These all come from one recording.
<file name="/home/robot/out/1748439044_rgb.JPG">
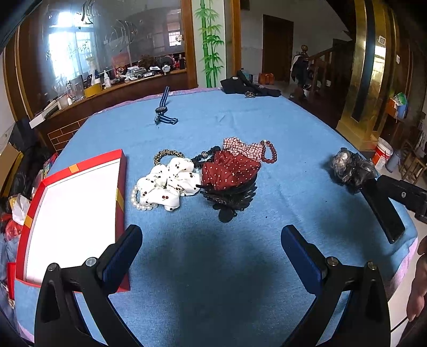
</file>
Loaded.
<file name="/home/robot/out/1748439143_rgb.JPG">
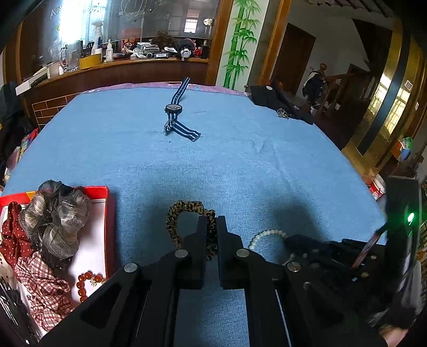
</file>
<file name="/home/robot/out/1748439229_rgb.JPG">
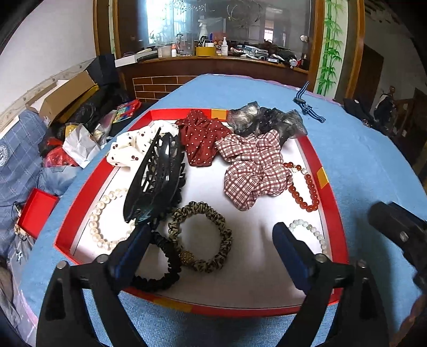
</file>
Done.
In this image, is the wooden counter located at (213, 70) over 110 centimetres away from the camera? No.
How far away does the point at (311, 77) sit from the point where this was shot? 62.0 centimetres from the camera.
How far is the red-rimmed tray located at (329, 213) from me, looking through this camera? Maybe 13.8 centimetres.
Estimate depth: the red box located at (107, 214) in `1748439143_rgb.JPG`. 13.7 centimetres or so.
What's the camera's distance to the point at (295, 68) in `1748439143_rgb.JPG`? Depth: 333.2 centimetres.
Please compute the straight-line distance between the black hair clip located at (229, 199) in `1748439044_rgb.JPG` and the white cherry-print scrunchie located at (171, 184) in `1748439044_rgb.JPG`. It comes to 8.4 centimetres.
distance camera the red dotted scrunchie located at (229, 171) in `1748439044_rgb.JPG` Looks like 18.6 centimetres.
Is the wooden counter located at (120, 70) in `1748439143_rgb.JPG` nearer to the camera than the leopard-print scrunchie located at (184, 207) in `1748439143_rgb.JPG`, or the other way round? That's the leopard-print scrunchie.
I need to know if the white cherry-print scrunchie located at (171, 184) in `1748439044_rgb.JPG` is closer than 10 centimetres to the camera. No.
